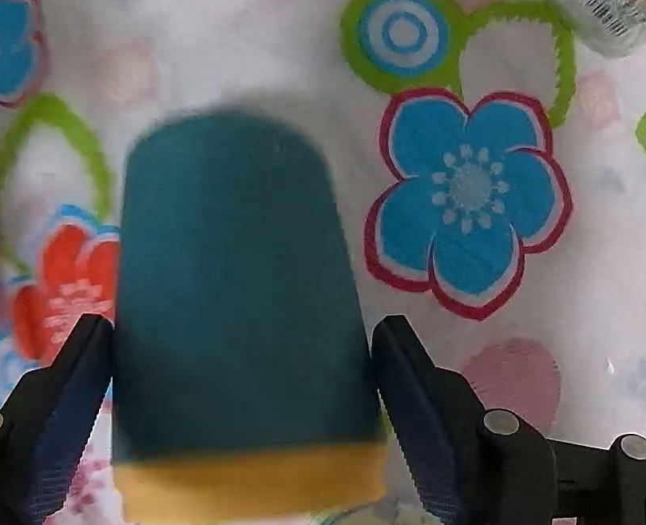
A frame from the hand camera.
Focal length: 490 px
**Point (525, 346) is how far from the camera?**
0.184 m.

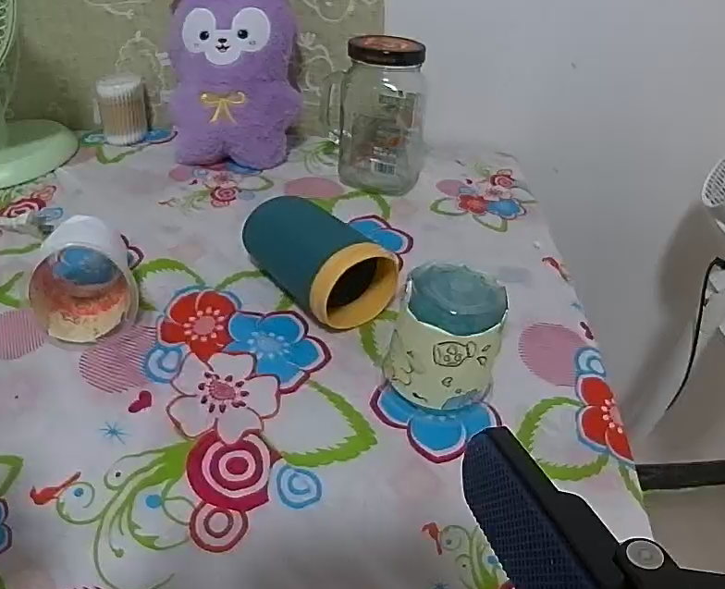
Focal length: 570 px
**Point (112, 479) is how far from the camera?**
0.270 m.

